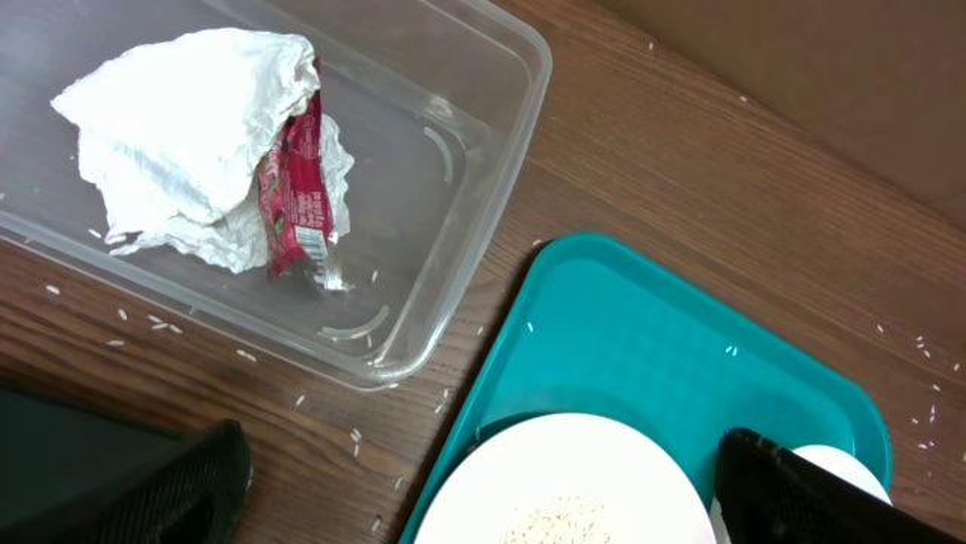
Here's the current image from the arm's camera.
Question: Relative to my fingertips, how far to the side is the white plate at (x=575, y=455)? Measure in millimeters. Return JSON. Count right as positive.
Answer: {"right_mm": 54}

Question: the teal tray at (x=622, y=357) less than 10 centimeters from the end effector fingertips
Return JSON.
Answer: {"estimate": false}

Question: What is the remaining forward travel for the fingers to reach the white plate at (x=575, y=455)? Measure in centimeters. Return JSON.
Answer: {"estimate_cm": 14.2}

